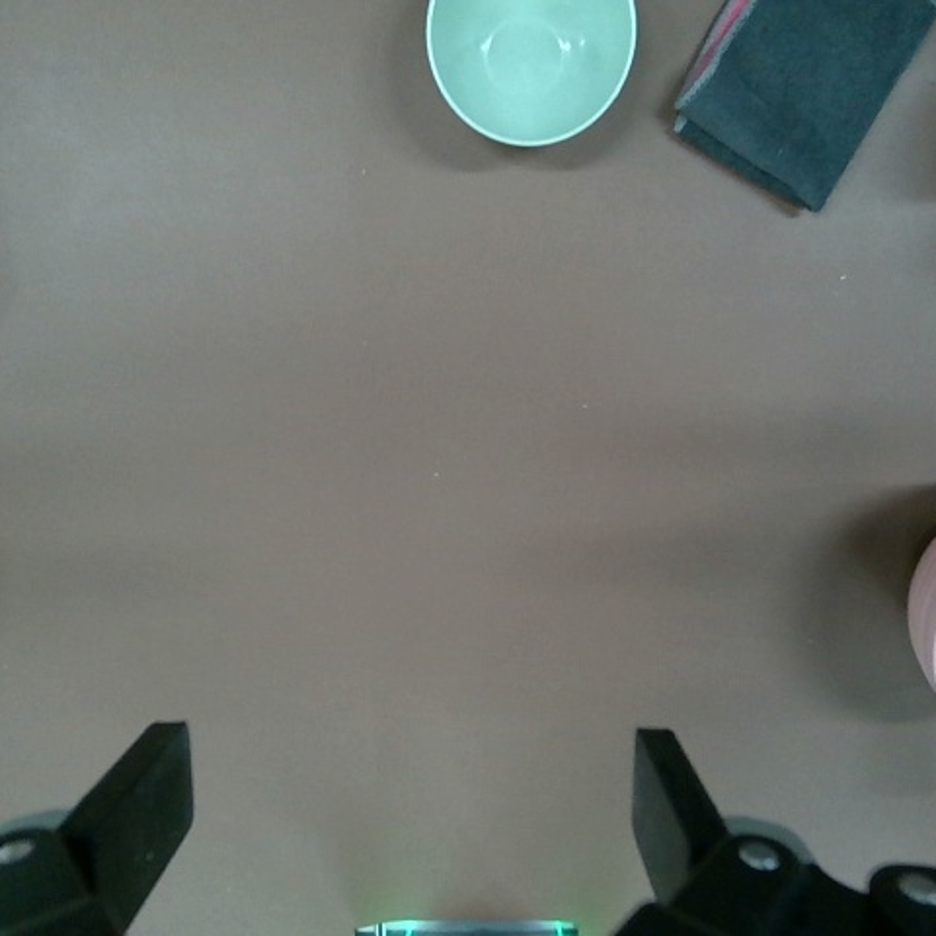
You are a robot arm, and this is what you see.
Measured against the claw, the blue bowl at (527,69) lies right.
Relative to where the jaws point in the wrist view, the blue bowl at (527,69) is two hundred seventy-seven millimetres up.
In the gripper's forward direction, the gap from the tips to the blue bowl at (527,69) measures three hundred forty-seven millimetres.
